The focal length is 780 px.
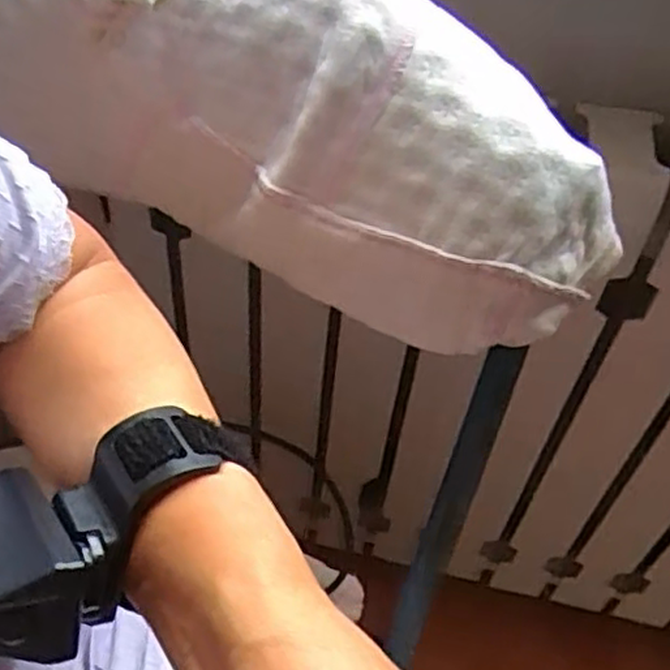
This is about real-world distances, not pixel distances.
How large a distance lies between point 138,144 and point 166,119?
0.023 meters

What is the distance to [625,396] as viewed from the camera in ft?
2.200

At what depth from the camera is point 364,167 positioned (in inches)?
14.89

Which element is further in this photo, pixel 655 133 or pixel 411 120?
pixel 655 133

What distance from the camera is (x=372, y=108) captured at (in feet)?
1.223

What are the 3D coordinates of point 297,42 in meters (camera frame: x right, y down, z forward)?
(-0.019, -0.142, 0.378)

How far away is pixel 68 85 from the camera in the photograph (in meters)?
0.421

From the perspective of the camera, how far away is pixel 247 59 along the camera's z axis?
0.393 m

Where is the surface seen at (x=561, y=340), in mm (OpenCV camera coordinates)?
(180, 4, 645)

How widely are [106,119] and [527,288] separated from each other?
24.2 centimetres

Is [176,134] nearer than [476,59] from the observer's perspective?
No

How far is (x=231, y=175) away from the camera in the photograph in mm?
414

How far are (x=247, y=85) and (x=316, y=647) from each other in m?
0.293

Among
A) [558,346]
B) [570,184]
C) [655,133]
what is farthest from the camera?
[558,346]

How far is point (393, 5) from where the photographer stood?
37.6 cm

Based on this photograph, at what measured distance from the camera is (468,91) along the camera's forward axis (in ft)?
1.185

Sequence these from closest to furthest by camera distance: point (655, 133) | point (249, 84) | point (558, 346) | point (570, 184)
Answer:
point (570, 184) → point (249, 84) → point (655, 133) → point (558, 346)

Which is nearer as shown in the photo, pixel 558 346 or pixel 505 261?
pixel 505 261

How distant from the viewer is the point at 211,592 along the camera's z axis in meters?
0.213

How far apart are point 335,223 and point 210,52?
0.112m

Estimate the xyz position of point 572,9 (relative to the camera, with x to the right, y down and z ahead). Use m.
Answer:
(0.216, -0.298, 0.733)

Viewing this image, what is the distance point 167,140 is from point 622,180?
1.034 ft

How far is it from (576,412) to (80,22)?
20.30 inches
